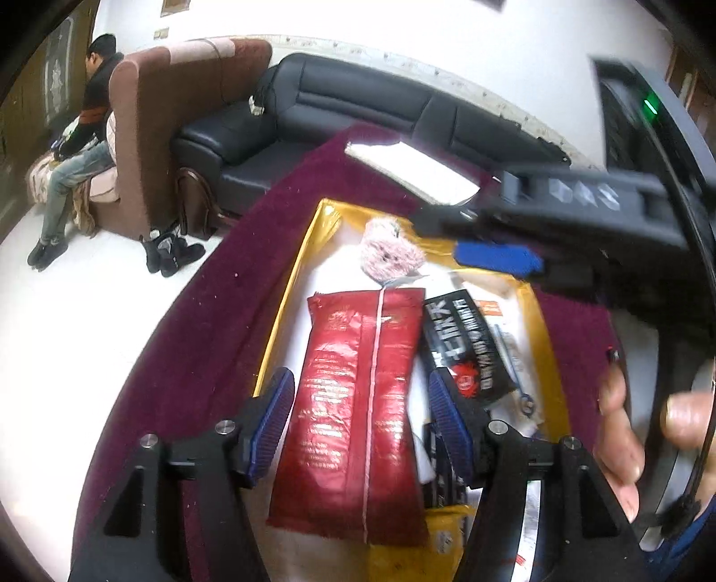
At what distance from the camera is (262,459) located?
7.1cm

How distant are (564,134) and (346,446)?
1.914m

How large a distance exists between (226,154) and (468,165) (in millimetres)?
850

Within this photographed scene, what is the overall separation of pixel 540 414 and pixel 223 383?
23.1 centimetres

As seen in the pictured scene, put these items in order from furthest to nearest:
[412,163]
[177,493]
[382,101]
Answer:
[382,101] → [412,163] → [177,493]

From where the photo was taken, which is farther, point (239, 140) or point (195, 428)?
point (239, 140)

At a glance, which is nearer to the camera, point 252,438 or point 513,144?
point 252,438

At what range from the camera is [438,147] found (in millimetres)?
1136

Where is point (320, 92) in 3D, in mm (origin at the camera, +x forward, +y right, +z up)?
(1035, -189, 1019)

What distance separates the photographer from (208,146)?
805 mm

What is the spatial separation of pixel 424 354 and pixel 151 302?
1123 millimetres

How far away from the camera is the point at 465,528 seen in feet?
0.314

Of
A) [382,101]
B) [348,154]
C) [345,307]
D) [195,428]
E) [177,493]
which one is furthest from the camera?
[382,101]

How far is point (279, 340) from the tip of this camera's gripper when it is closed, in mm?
51

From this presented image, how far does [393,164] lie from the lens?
0.382 meters

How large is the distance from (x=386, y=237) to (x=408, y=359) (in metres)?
0.115

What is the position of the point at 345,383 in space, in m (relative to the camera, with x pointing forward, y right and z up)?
(0.138, -0.008, -0.042)

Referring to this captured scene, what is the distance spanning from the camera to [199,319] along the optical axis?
0.529 feet

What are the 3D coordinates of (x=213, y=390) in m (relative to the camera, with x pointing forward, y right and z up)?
(0.138, -0.085, -0.051)

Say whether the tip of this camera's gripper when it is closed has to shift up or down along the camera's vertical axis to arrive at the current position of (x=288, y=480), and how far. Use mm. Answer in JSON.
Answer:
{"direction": "down", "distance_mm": 51}

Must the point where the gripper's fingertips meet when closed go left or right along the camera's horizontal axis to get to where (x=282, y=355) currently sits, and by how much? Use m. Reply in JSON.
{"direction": "left", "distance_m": 0.049}

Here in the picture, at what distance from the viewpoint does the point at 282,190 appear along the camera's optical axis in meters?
0.272

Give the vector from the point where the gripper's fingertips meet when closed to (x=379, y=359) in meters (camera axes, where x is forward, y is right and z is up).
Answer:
(0.015, 0.011, 0.005)

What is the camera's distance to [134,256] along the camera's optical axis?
3.159ft

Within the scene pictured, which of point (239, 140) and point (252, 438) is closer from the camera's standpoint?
point (252, 438)

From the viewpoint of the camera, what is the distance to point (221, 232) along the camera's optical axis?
111.9cm

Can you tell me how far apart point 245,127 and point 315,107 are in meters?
0.371
